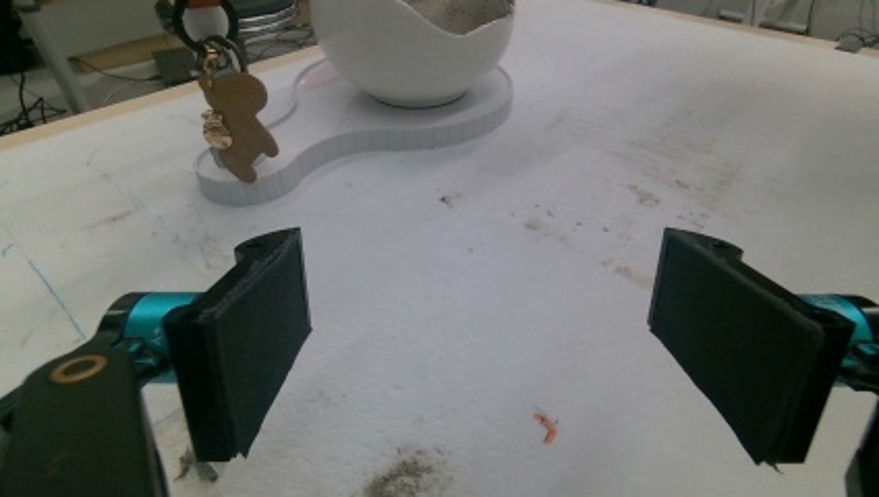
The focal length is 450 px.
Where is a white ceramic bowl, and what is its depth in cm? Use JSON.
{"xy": [413, 56], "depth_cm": 26.6}
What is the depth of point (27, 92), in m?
1.505
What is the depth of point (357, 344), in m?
0.177
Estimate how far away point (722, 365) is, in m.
0.081
